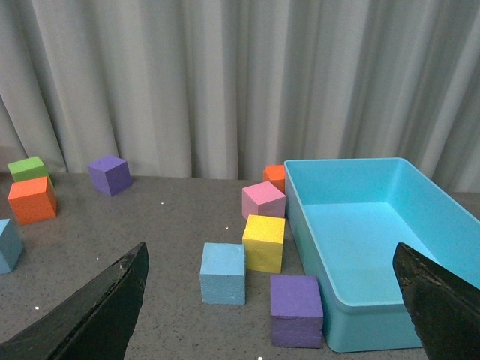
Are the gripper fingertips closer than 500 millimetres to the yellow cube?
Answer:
Yes
